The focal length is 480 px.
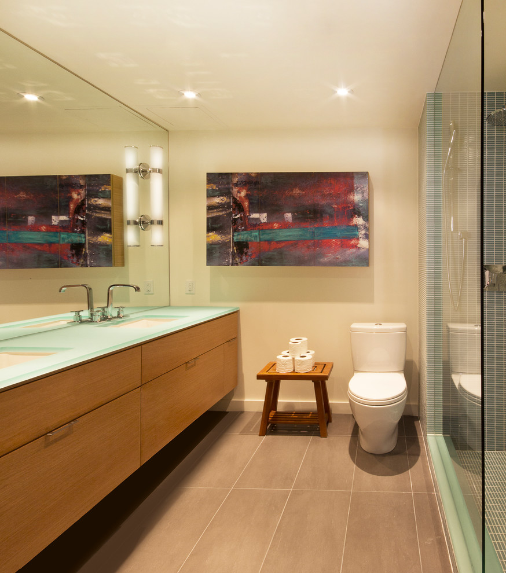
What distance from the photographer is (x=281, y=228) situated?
3.59 metres

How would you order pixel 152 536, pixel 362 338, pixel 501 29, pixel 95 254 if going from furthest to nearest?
pixel 362 338, pixel 95 254, pixel 152 536, pixel 501 29

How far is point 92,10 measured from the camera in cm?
196

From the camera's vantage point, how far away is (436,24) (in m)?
2.05

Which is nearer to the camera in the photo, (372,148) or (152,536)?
(152,536)

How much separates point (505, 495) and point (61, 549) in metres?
1.76

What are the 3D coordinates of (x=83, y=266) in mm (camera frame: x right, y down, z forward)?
(-912, -108, 2596)

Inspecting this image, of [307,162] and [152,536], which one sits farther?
[307,162]

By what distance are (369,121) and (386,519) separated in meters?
2.61

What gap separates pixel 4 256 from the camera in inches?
80.0

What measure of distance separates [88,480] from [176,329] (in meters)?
0.98

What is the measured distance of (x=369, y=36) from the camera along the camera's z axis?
2166 millimetres

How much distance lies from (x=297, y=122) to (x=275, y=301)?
1338 mm

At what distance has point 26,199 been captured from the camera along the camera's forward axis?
6.97ft

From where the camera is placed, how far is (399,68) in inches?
99.2

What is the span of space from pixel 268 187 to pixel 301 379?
1.43 meters

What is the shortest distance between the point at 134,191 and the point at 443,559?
8.50 feet

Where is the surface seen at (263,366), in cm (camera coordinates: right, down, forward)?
(8, 63, 380)

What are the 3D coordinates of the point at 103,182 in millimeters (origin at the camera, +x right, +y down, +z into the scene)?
(-858, -598, 2773)

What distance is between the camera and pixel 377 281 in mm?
3623

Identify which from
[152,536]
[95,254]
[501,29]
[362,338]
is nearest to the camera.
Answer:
[501,29]

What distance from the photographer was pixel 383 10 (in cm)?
194

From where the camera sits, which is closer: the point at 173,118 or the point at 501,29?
the point at 501,29
